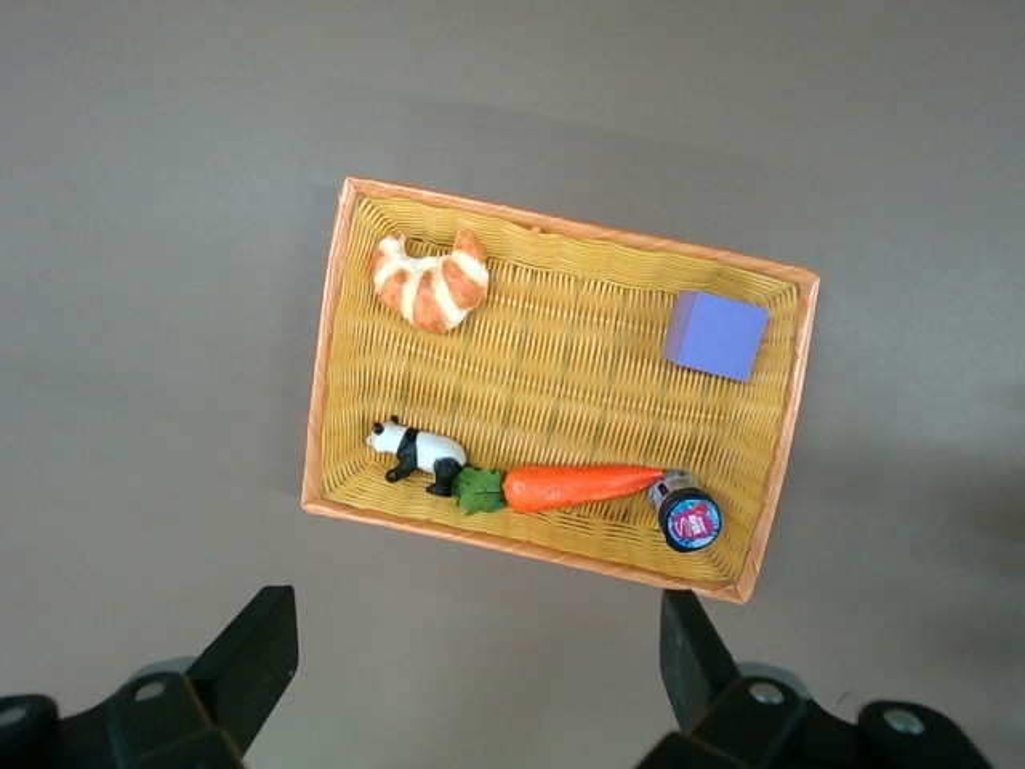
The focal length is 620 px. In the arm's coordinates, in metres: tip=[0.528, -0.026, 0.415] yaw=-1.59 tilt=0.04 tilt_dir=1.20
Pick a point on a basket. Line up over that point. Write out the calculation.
Basket: pixel (553, 375)
Spot straight below the gripper: (524, 425)
Error right in the picture ≈ 0.028 m
Error up in the picture ≈ 0.046 m
Picture right, in the arm's axes = (cos(yaw), sin(yaw)) = (cos(-1.59), sin(-1.59)) = (-0.019, -1.000)
Picture up, in the arm's axes = (-sin(yaw), cos(yaw)) = (1.000, -0.019)
Move = error right × picture right + error up × picture up = 0.028 × (-0.019, -1.000) + 0.046 × (1.000, -0.019) = (0.045, -0.029) m
Target = tip + move = (0.528, -0.026) + (0.045, -0.029) = (0.573, -0.055) m
Length of the move = √(0.045² + (-0.029)²) = 0.054 m
Lined up already (within 0.02 m)? 0.054 ≥ 0.02, so no
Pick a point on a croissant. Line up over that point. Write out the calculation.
Croissant: pixel (433, 289)
Spot straight below the gripper: (524, 425)
Error right in the picture ≈ -0.072 m
Error up in the picture ≈ 0.123 m
Picture right, in the arm's axes = (cos(yaw), sin(yaw)) = (cos(-1.59), sin(-1.59)) = (-0.019, -1.000)
Picture up, in the arm's axes = (-sin(yaw), cos(yaw)) = (1.000, -0.019)
Move = error right × picture right + error up × picture up = -0.072 × (-0.019, -1.000) + 0.123 × (1.000, -0.019) = (0.124, 0.070) m
Target = tip + move = (0.528, -0.026) + (0.124, 0.070) = (0.652, 0.044) m
Length of the move = √(0.124² + 0.070²) = 0.142 m
Lined up already (within 0.02 m)? 0.142 ≥ 0.02, so no
